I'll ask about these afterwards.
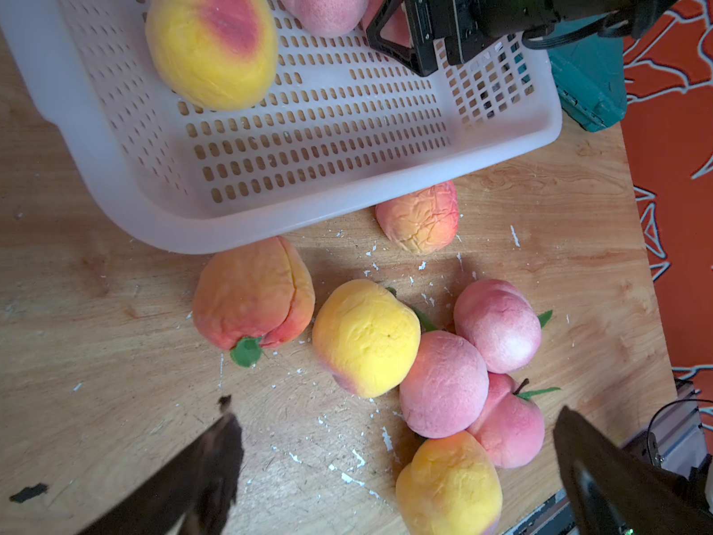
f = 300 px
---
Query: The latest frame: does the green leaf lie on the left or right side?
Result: left
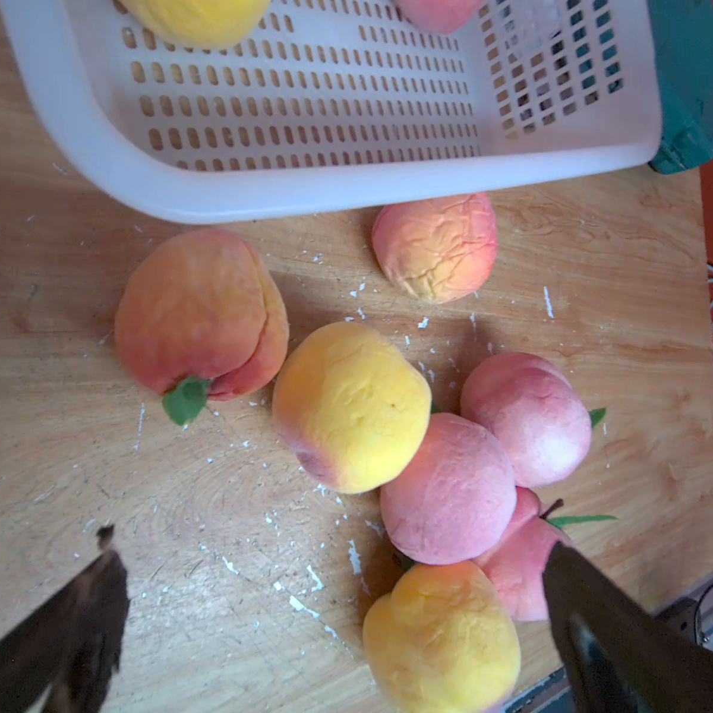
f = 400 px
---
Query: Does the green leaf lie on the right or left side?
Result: left
